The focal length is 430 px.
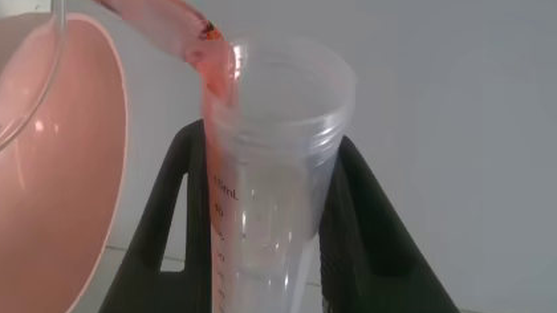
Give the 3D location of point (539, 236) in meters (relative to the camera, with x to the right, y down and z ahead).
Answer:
(0.204, 0.063, 0.365)

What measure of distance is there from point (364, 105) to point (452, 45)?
65mm

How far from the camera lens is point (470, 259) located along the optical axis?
380 mm

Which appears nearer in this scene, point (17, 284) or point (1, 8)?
point (17, 284)

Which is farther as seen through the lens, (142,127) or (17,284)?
(142,127)

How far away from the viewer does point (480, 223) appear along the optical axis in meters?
0.360

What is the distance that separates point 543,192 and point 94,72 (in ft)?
1.068

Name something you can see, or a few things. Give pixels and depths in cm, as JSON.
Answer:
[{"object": "pink bowl", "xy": [43, 191], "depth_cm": 23.6}]

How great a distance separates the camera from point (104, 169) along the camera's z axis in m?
0.253

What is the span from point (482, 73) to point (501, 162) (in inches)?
2.89

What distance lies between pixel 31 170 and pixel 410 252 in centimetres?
22.2

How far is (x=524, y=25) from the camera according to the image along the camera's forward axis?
10.98 inches

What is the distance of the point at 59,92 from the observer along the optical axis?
0.744ft

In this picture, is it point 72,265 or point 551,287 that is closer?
point 72,265

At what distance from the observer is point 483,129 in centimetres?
31.6

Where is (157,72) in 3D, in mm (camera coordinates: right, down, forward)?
(-87, -60, 300)

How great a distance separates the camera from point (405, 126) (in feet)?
1.040

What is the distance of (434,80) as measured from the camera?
298mm
